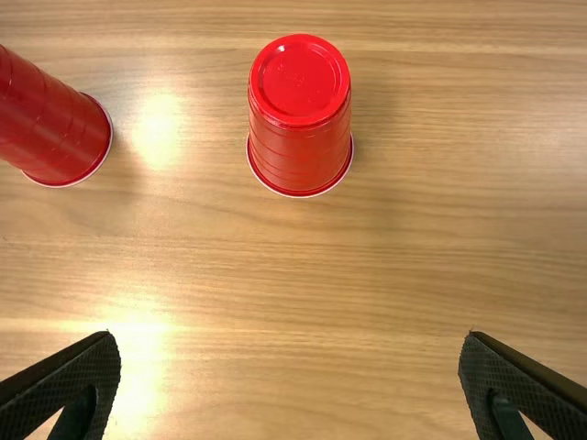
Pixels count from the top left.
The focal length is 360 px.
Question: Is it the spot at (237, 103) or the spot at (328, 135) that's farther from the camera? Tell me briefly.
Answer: The spot at (237, 103) is further away.

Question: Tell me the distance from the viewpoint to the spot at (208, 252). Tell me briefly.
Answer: Approximately 12.4 inches.

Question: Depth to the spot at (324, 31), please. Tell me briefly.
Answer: 13.7 inches from the camera.

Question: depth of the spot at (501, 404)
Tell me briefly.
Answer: I'd say 3.2 inches.

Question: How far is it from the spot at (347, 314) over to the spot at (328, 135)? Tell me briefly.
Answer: That's roughly 6.1 inches.

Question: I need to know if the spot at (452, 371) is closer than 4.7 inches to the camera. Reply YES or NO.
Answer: NO.

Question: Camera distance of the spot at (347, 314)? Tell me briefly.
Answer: About 11.9 inches from the camera.

